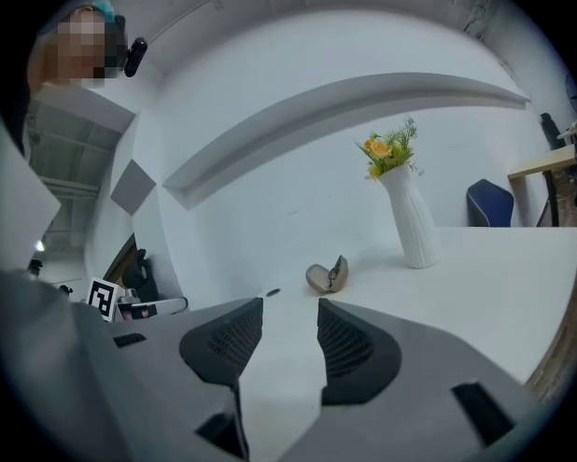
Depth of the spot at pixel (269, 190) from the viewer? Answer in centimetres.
It's 66.4 centimetres away.
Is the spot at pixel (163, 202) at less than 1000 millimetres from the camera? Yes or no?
Yes
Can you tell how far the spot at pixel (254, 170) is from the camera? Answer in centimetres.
About 68.0 centimetres.
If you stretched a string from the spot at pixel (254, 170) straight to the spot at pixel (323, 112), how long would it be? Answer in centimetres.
It's about 48.5 centimetres.
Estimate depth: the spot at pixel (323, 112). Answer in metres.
Roughly 0.604 metres from the viewpoint.
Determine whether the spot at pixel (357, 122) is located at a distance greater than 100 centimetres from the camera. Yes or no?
No
